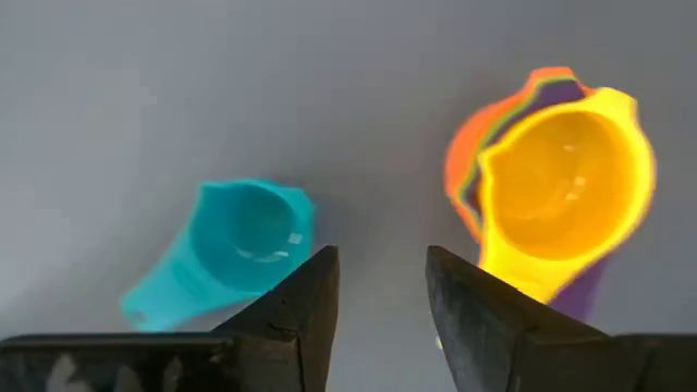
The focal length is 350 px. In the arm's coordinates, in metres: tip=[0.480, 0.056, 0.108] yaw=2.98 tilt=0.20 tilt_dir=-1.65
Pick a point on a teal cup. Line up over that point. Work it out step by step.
Teal cup: pixel (241, 246)
Going straight down, the gripper lands at: (372, 205)
Gap right in the image: about -0.076 m
Gap up in the image: about -0.023 m
Image right, in the arm's axes = (cos(yaw), sin(yaw)) = (cos(2.98), sin(2.98)) = (-0.987, 0.161)
Image up, in the arm's axes = (-sin(yaw), cos(yaw)) = (-0.161, -0.987)
Move = gap right * image right + gap up * image up = -0.076 * (-0.987, 0.161) + (-0.023) * (-0.161, -0.987) = (0.079, 0.010) m
Goal = tip + move = (0.480, 0.056) + (0.079, 0.010) = (0.559, 0.066) m
Distance to move = sqrt(0.079^2 + 0.010^2) = 0.080 m
Lined up before the move (within 0.02 m)? 0.080 >= 0.02, so no
